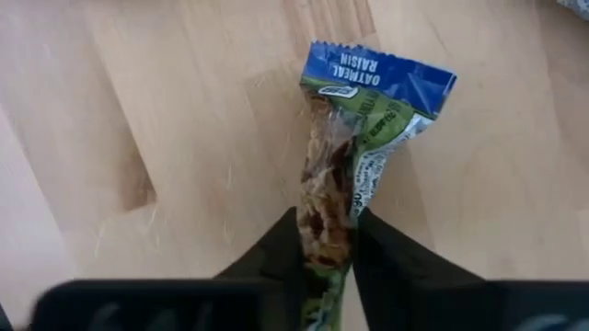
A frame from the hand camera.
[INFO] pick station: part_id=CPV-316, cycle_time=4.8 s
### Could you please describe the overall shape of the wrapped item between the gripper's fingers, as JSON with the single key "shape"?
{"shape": "long and narrow"}

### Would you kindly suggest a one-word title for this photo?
Snack

### The point at <431, 261> vs the point at <212, 49>: is the first one nearer the camera?
yes

### Could you estimate how far the granola bar at <354, 138> is from the camera in centimetres? Roughly is fine. Digits only.
7

### From the camera, how far is the point at <50, 127> in centimetres? Roughly is fine. Digits only.
11

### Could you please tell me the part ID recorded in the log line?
CPV-316

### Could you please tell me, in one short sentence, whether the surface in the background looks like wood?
Yes, the surface looks like wood.

